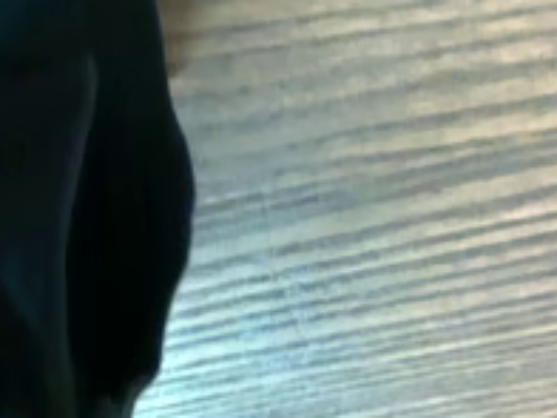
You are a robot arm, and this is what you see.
1. Tell me the distance from the viewpoint to the spot at (458,248). (in mm) A rough figure will do. Return JSON.
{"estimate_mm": 194}
2. Range to the spot at (319,254) (mm)? A rough figure will do. Return JSON.
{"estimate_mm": 189}
3. Judge whether the spot at (345,371) lies more than 280mm away from the camera. Return JSON.
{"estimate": false}
4. What's the z-distance of the spot at (200,294) from the camera (mm)? A rough figure will do. Return JSON.
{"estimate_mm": 188}
5. What's the z-distance of the spot at (419,399) from the camera (mm)? A rough figure will do. Return JSON.
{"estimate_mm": 209}
